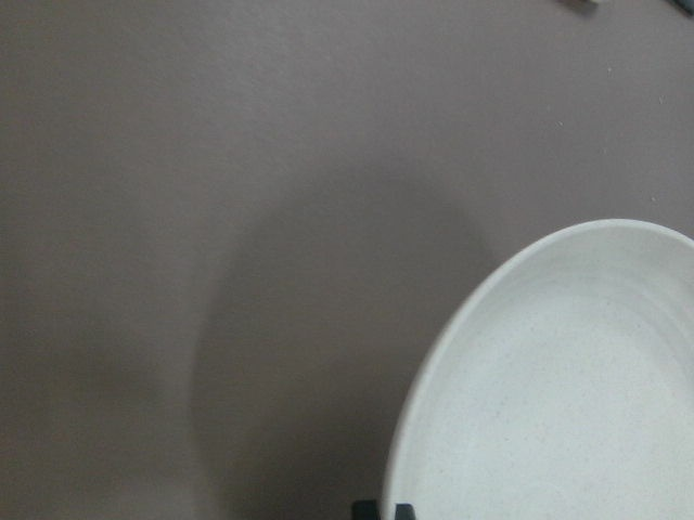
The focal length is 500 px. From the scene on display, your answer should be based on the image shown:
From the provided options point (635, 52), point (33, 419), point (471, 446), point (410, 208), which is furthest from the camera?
point (635, 52)

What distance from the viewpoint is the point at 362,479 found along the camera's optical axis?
0.212 meters

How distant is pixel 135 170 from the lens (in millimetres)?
174

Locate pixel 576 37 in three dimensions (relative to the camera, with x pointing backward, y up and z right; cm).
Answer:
(-35.5, 15.9, 16.1)

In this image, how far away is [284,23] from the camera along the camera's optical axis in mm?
216

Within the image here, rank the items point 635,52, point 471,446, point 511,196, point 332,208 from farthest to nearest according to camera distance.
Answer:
point 635,52 → point 511,196 → point 332,208 → point 471,446

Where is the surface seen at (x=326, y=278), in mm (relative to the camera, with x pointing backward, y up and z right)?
(-215, -7, -9)

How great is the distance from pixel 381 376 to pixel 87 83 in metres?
0.161

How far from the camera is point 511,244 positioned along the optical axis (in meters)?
0.288

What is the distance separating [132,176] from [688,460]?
26.0 cm

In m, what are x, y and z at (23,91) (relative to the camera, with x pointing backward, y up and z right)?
(-0.158, 0.054, -0.102)

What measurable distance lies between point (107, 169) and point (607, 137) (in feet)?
1.104

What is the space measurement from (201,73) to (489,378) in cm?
16.2

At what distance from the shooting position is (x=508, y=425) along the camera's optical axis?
19.7 centimetres

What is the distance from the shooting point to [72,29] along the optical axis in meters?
0.168

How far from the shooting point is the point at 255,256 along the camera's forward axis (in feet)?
0.645

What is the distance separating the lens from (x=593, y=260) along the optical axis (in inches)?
7.80

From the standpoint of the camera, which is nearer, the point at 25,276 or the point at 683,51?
the point at 25,276

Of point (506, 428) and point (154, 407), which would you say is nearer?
point (154, 407)

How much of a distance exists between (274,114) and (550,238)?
119 mm

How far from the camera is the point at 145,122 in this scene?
0.585 feet

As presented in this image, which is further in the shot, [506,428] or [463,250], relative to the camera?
[463,250]
